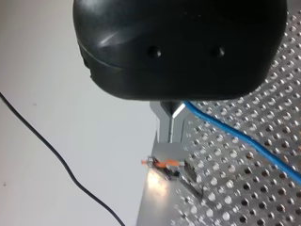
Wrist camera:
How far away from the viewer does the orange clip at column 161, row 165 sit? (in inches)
9.2
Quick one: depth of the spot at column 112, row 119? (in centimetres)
46.6
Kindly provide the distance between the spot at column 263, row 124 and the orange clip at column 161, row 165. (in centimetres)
20.4
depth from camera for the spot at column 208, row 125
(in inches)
15.8
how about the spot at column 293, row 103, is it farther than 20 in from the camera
nope
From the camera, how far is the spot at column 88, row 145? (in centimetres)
45.7
